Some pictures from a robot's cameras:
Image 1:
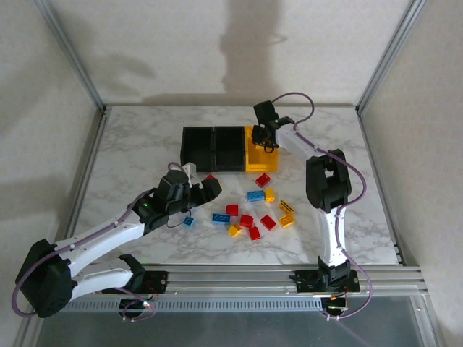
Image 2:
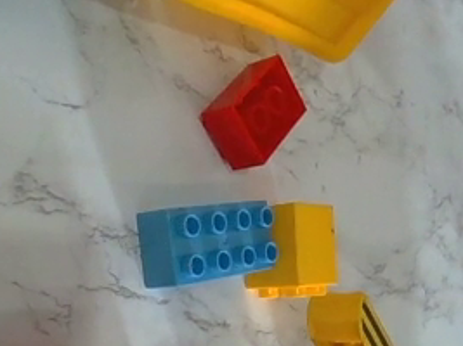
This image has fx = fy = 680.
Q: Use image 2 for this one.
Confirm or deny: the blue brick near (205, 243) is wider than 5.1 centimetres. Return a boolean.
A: False
